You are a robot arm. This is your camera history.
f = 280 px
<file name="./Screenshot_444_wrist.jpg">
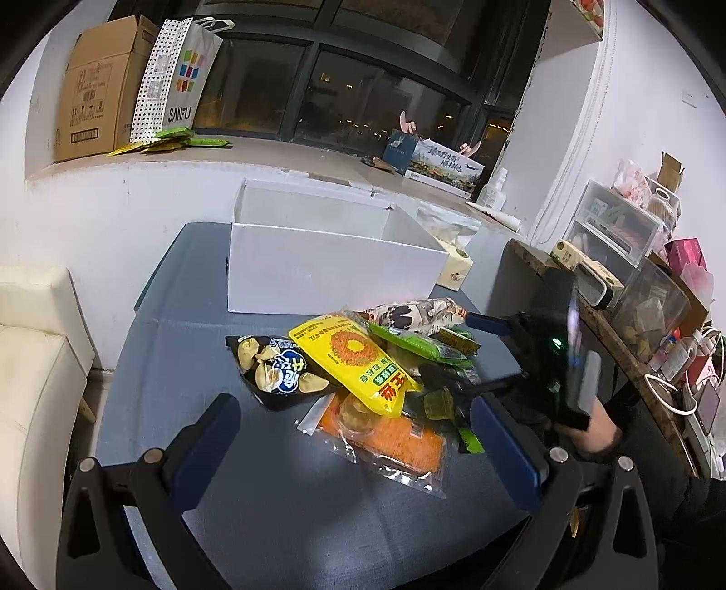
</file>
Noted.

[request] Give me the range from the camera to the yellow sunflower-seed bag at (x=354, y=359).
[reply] 25.4 cm.
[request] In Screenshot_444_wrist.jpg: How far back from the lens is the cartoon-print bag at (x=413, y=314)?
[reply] 34.9 cm.
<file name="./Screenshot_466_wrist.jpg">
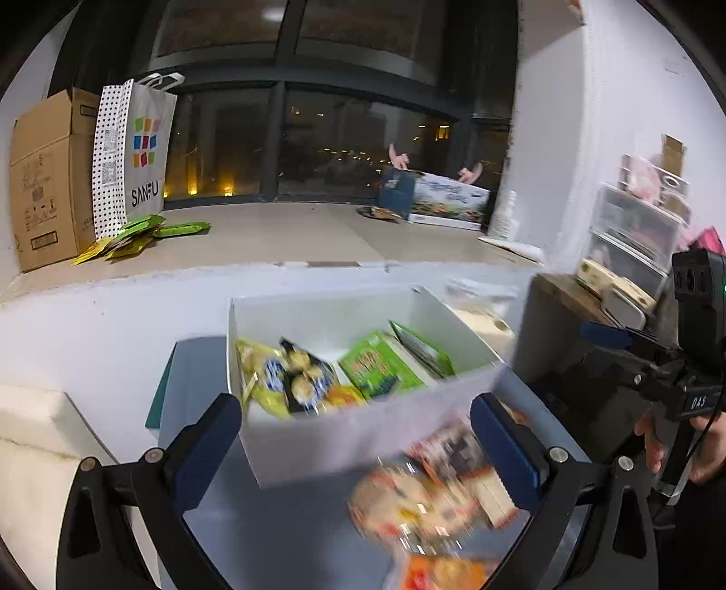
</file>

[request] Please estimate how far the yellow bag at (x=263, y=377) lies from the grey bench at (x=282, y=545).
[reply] 18.7 cm.
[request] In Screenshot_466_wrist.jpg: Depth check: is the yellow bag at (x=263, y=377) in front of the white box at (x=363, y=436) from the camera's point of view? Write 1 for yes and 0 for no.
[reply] 0
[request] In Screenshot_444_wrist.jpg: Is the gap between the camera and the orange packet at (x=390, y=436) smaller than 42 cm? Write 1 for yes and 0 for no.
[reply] 1
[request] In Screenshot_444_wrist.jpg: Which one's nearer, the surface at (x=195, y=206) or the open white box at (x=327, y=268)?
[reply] The open white box at (x=327, y=268).
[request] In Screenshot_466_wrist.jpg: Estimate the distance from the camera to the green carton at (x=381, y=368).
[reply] 38.0 cm.
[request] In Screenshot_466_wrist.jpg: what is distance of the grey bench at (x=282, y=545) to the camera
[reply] 19.0 cm.
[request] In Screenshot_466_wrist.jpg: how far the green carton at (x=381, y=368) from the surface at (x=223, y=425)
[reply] 30.5 cm.
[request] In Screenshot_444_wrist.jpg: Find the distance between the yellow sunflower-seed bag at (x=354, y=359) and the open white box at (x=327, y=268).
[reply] 12.1 cm.
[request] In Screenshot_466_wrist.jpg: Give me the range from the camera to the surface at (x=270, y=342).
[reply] 38.6 cm.
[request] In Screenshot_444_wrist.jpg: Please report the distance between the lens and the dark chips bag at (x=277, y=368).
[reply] 23.1 cm.
